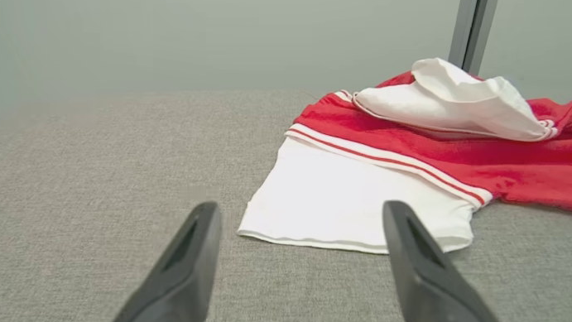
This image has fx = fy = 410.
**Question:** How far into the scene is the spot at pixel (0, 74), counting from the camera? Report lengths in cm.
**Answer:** Roughly 74.9 cm from the viewpoint.

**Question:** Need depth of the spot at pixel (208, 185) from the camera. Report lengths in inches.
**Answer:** It's about 11.5 in away.

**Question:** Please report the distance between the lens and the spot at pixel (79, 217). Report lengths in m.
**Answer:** 0.272 m, roughly.

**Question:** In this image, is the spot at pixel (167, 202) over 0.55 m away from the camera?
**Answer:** No.

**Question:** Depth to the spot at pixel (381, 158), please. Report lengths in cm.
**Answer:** The depth is 29.6 cm.

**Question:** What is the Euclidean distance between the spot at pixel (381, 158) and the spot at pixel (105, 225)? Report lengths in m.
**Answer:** Somewhere around 0.189 m.

